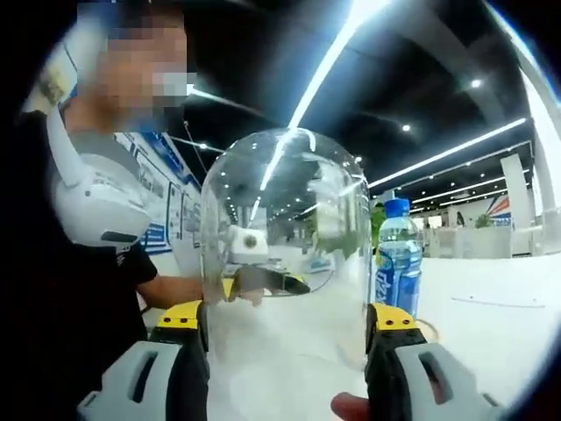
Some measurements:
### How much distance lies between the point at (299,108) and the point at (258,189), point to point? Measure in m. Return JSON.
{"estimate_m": 2.55}

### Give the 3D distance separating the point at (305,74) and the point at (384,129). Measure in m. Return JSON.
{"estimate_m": 1.78}

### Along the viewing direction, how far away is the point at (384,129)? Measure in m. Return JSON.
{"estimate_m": 2.75}

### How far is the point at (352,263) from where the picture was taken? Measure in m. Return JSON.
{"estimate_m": 0.08}

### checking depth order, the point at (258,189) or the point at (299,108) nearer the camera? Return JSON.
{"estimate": "point at (258,189)"}

